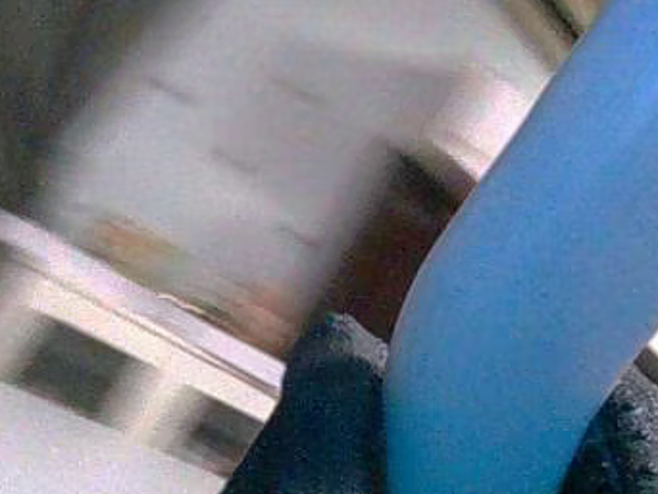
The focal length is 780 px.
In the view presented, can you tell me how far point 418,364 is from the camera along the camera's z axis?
7.3 cm

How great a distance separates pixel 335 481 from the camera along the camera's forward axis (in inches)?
2.53

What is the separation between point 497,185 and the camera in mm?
74

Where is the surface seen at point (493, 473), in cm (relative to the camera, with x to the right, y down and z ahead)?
(1.5, 2.1, 6.9)

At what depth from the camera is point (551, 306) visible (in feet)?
0.218

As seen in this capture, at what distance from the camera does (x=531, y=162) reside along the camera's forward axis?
0.070 metres

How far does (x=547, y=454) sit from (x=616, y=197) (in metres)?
0.024

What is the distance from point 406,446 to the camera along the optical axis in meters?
0.071

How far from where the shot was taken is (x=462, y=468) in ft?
0.228

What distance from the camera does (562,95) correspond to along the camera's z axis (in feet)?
0.236

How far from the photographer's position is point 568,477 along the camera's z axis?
0.069 m

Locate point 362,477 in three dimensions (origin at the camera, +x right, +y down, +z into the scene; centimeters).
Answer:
(0.3, 2.0, 6.6)

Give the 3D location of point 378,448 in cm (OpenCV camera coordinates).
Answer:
(0.5, 1.9, 7.1)
